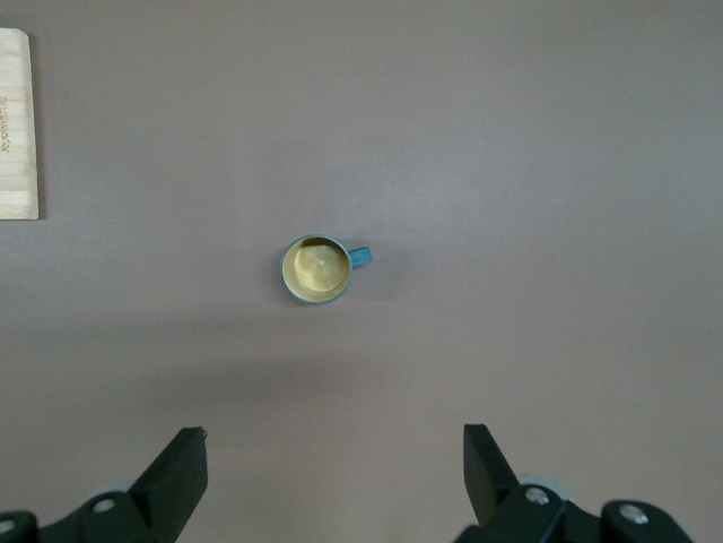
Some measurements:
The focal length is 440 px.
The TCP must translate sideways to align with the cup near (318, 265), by 5 centimetres to the left.
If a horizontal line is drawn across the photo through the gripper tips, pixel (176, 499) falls below it.
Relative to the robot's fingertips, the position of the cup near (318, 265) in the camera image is higher.
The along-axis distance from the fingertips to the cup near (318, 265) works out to 42 centimetres.
